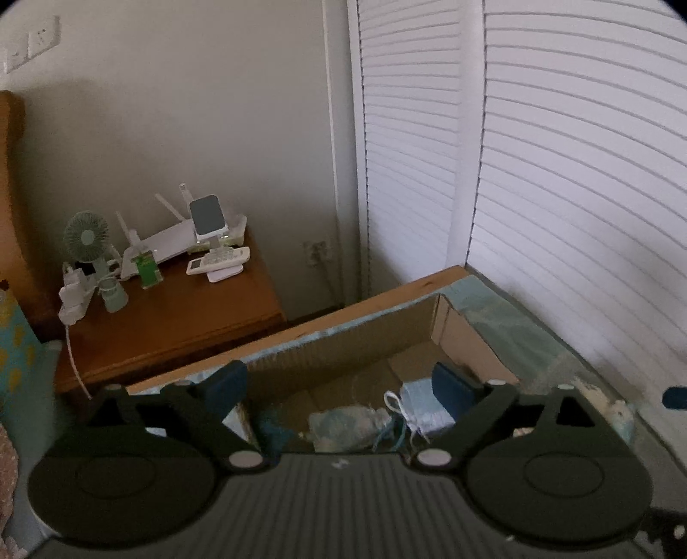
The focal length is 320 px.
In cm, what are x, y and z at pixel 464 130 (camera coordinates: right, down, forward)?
(18.3, -23.0, 39.8)

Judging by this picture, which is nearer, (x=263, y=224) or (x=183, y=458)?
(x=183, y=458)

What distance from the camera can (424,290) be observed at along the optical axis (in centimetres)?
43.5

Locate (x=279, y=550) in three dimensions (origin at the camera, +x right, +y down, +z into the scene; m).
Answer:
(-0.009, 0.039, 0.036)

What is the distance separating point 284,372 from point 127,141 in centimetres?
68.4

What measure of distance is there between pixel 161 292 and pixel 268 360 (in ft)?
1.403

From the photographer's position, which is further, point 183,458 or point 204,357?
point 204,357

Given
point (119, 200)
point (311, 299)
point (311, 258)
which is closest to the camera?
point (119, 200)

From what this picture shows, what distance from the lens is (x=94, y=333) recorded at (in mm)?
486

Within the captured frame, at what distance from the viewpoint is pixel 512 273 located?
417 mm

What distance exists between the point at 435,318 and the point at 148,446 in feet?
1.041

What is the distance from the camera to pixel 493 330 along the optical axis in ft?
1.192

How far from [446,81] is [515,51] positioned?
0.567ft

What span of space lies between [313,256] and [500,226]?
2.143 feet

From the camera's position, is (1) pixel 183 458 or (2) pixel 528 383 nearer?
(1) pixel 183 458

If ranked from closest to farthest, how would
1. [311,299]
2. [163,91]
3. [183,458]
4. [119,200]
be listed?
[183,458]
[163,91]
[119,200]
[311,299]

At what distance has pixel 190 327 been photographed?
1.614 feet

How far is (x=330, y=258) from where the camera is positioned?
1.013 m

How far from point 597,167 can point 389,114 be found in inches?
19.24

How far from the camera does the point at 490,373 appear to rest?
0.271 metres

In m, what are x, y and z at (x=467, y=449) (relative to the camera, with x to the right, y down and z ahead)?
(0.029, 0.036, 0.062)

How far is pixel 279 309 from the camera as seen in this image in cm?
52.3

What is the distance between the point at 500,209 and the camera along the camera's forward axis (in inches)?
15.82
